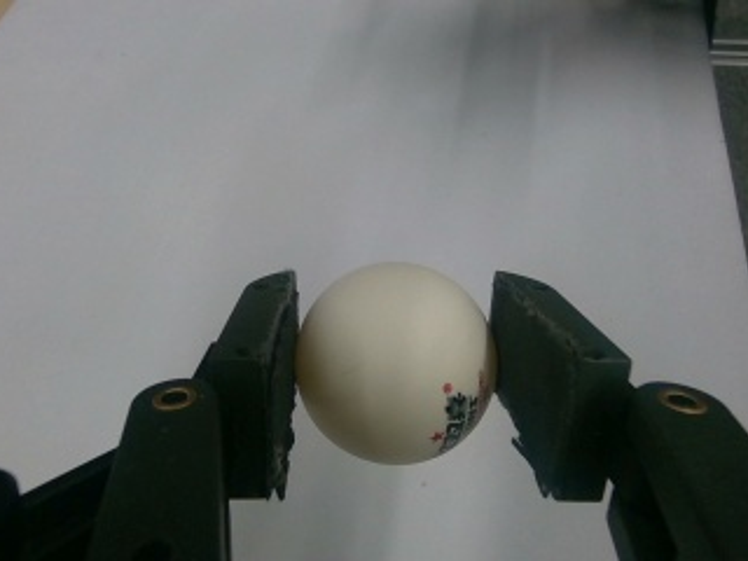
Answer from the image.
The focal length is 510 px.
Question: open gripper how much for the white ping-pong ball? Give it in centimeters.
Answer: 3.2 centimetres or so.

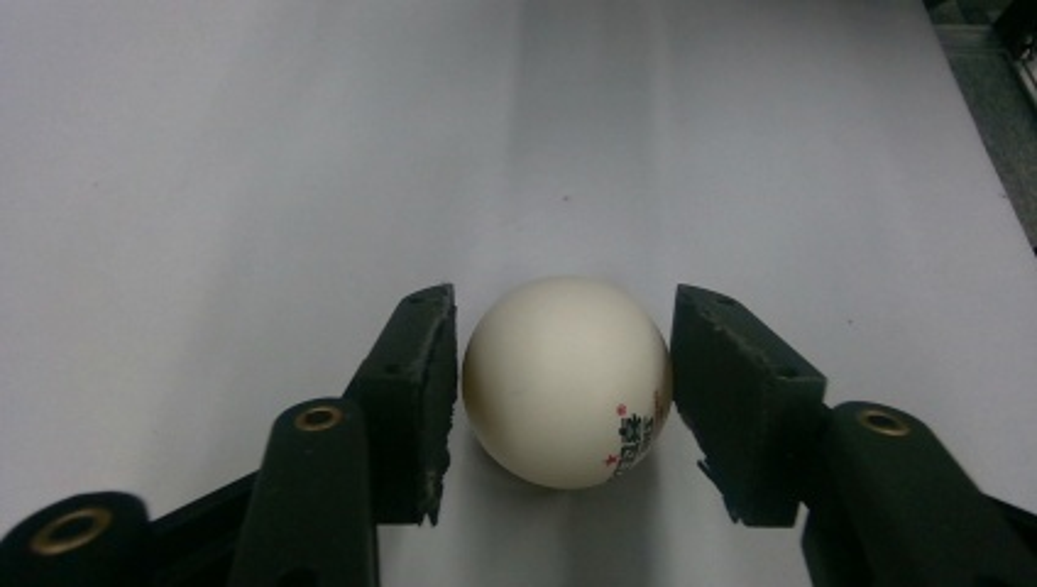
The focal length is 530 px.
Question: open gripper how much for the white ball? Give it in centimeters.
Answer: 3.3 centimetres or so.

